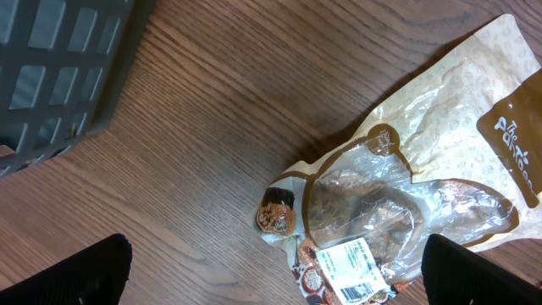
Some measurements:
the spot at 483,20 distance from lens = 18.1 centimeters.
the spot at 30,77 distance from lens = 14.2 centimeters.
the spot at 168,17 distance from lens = 22.3 centimeters.
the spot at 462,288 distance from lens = 7.3 centimeters.
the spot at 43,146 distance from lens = 18.1 centimeters.
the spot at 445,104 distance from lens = 17.5 centimeters.
